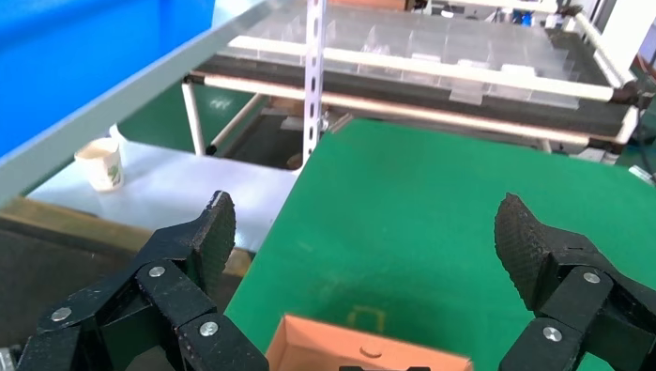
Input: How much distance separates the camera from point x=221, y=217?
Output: 14.9 centimetres
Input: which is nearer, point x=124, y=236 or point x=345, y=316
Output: point x=345, y=316
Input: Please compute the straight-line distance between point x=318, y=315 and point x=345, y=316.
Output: 3.1 centimetres
